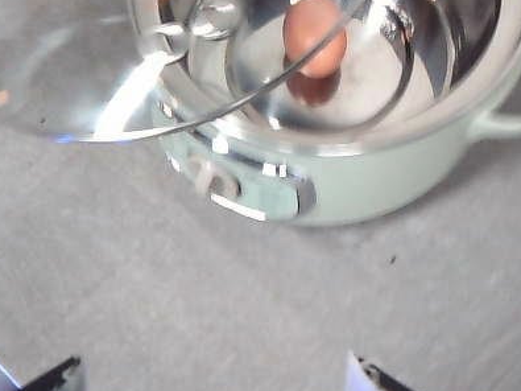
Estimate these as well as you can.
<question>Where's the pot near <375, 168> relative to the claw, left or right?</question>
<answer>Right</answer>
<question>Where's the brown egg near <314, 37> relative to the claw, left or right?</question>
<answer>Right</answer>
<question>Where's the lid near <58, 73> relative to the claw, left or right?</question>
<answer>Left</answer>
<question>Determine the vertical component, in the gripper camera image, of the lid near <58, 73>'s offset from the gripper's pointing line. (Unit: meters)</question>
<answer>0.035 metres up</answer>
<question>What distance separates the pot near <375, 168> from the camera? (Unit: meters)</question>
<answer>0.337 metres</answer>
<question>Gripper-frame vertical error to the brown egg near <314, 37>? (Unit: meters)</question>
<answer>0.065 metres up</answer>
